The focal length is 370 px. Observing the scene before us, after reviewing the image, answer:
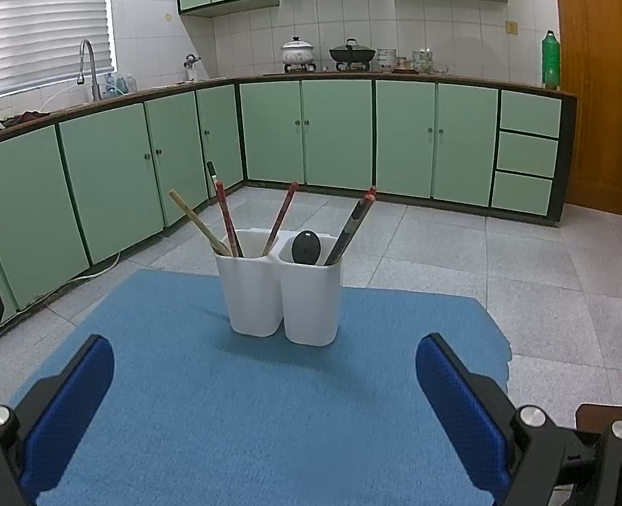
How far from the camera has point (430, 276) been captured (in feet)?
4.96

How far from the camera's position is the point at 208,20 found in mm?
2534

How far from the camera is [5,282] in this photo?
109.2 centimetres

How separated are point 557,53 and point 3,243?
9.333 feet

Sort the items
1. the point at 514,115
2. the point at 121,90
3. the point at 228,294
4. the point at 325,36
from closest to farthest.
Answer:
the point at 228,294
the point at 514,115
the point at 121,90
the point at 325,36

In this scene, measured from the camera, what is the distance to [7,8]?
1100 millimetres

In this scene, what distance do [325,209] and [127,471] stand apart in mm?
1958

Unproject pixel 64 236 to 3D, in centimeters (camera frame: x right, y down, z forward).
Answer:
(-104.4, -6.0, 133.0)

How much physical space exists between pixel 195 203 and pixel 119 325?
67.04 inches

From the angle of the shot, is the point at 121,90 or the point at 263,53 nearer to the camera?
the point at 121,90

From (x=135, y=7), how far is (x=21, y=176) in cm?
155.2

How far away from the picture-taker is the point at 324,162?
7.529 feet

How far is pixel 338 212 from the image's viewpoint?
7.020 ft

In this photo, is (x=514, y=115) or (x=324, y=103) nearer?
(x=514, y=115)

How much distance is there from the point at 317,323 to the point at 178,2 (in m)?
2.78

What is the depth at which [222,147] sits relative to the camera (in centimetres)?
225.6

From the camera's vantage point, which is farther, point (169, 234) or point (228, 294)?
point (169, 234)

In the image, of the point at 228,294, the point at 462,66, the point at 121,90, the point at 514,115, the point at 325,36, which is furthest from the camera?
the point at 325,36

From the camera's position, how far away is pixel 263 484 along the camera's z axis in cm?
28.8

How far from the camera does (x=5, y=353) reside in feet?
3.35

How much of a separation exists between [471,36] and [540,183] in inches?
41.70

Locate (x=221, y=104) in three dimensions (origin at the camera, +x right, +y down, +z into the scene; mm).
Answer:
(-548, -930, 2157)

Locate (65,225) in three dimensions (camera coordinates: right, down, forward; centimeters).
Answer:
(-103.5, -10.7, 132.6)
